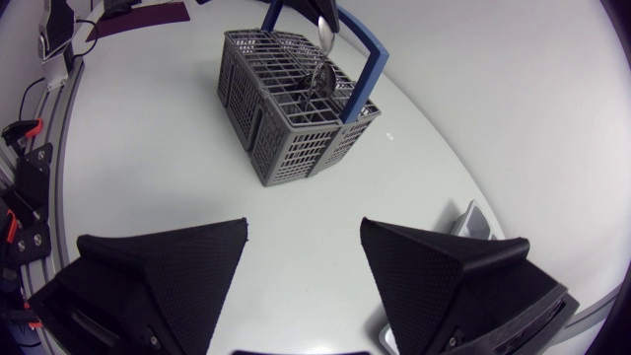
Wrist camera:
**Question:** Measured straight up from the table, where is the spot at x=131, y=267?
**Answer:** 19.7 centimetres

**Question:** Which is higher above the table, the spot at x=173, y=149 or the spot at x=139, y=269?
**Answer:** The spot at x=139, y=269

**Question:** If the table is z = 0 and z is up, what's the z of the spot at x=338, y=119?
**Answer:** 12.2 centimetres

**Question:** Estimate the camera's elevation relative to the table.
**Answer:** 25.8 centimetres

